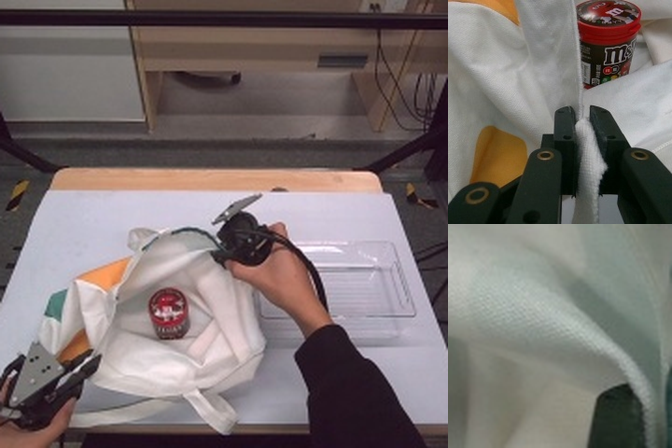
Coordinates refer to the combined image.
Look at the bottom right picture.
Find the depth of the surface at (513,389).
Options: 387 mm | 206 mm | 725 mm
206 mm
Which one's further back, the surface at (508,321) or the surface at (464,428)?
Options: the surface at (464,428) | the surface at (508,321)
the surface at (464,428)
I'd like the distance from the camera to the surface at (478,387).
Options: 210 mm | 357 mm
210 mm
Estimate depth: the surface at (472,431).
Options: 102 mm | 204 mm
204 mm
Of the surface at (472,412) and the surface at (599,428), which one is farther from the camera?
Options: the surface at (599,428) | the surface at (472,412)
the surface at (472,412)
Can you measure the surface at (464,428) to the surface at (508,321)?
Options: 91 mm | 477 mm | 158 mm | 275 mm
91 mm
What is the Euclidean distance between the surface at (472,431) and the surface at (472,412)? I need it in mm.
8 mm
